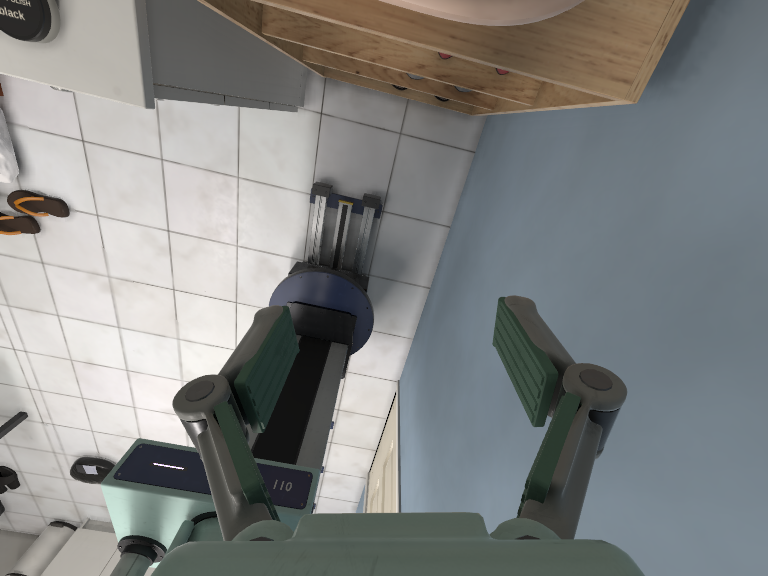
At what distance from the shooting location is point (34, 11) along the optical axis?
1.200 feet

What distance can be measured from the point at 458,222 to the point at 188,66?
956mm

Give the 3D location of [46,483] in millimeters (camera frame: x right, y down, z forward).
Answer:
(-2478, 1435, 2348)

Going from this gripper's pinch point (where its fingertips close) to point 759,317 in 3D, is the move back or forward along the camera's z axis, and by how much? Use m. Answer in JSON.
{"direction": "forward", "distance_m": 0.123}

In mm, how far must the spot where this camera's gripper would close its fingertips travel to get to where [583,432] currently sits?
74

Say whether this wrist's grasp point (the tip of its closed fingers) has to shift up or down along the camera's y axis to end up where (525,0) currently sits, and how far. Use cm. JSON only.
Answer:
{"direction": "up", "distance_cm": 23.6}

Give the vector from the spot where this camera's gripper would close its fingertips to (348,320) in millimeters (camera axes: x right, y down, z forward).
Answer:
(-148, 114, 1159)

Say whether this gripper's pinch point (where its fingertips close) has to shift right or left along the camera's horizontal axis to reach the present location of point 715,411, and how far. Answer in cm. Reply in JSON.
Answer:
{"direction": "right", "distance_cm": 28.0}

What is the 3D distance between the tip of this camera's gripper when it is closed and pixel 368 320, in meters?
1.183

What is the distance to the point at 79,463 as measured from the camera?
2.120 meters

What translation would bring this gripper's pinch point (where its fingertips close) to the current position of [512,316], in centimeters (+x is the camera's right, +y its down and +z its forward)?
(4.3, -0.7, -1.7)

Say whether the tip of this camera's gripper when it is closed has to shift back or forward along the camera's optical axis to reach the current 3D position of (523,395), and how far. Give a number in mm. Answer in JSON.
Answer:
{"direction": "back", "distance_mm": 26}

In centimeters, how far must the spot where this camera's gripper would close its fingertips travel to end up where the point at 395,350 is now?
157.3

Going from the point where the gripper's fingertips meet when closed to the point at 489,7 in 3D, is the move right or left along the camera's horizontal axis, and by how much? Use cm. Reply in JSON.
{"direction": "right", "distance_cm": 7.7}

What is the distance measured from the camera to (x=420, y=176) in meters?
1.274

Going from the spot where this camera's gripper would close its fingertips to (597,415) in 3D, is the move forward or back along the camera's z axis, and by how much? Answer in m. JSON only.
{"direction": "back", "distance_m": 0.050}

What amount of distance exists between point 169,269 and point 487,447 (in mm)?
1543

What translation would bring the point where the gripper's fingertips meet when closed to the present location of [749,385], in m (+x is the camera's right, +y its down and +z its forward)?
(0.288, 0.060, 0.120)

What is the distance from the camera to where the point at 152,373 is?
181.0 centimetres

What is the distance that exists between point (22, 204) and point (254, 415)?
200.1 cm
